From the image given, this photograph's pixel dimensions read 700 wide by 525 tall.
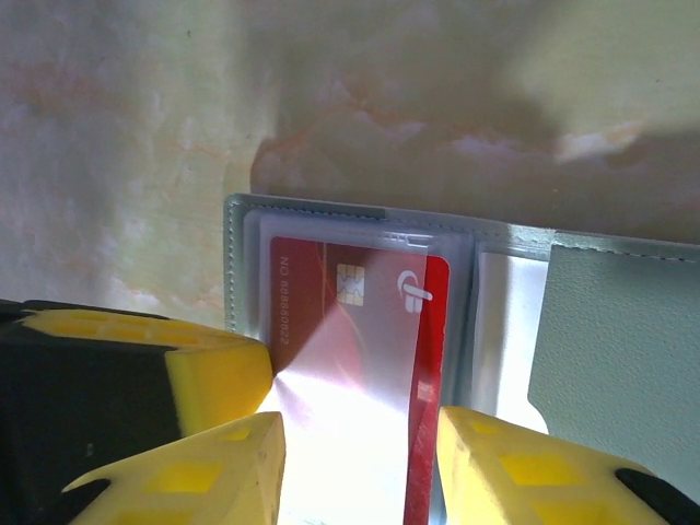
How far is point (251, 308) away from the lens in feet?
0.457

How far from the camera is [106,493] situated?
6.0 centimetres

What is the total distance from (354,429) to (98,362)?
0.227 feet

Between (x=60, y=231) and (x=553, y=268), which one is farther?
(x=60, y=231)

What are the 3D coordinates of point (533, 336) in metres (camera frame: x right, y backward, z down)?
(0.043, -0.101, 0.017)

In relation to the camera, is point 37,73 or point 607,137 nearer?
point 607,137

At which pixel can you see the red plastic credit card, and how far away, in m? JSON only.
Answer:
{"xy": [350, 283], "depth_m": 0.114}

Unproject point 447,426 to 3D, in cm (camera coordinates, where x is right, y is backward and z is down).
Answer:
(1.9, -8.3, 3.2)

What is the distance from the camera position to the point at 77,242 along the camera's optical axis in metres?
0.206

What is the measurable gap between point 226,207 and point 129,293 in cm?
7.7

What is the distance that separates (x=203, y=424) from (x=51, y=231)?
0.172 m

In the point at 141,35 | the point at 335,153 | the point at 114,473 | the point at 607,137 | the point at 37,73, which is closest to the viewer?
the point at 114,473

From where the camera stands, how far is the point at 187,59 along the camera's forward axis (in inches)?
5.85

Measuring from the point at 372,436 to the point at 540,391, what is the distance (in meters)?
0.047

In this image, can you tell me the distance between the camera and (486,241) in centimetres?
10.5

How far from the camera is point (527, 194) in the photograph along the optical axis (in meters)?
0.102

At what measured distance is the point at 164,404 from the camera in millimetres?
98

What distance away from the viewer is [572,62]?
93 millimetres
